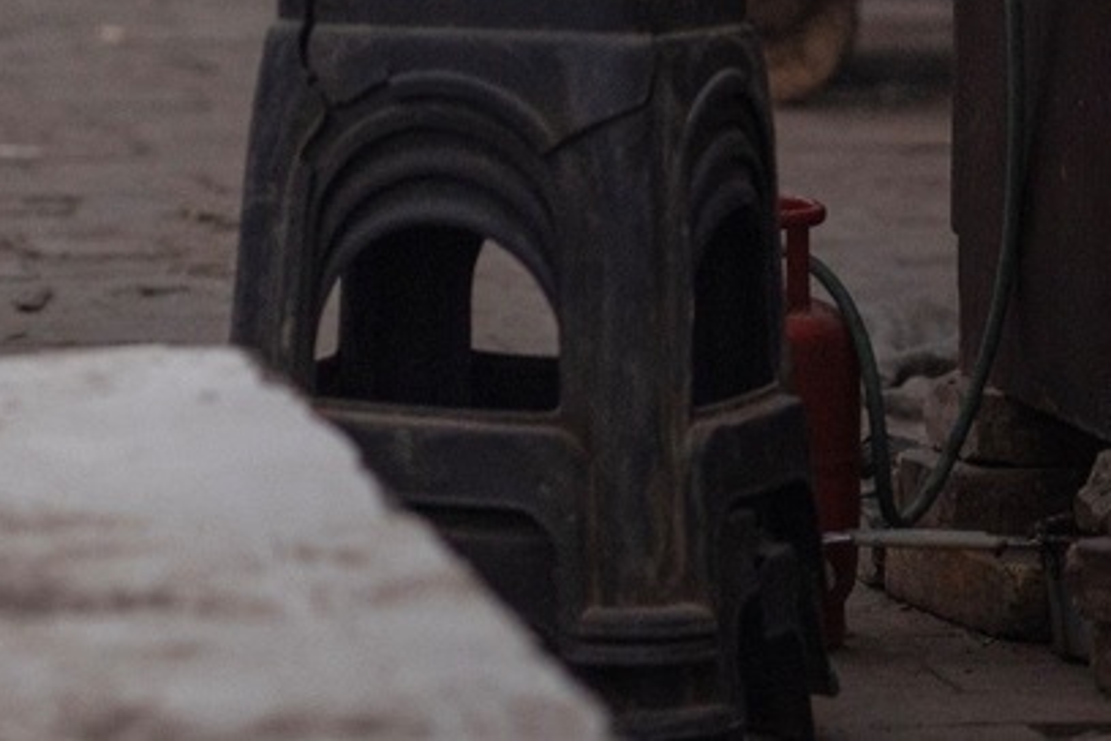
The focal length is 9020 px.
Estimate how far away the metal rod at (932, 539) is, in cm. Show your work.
Edge pixels: (823, 536), (1041, 543)
Real size ≈ 21.4 cm
Size in pixels = √((1041 - 823)² + (543 - 536)²) = 218 px
Distance from the camera = focal length · real size / size in pixels = 9020 · 21.4 / 218 = 885.4 cm
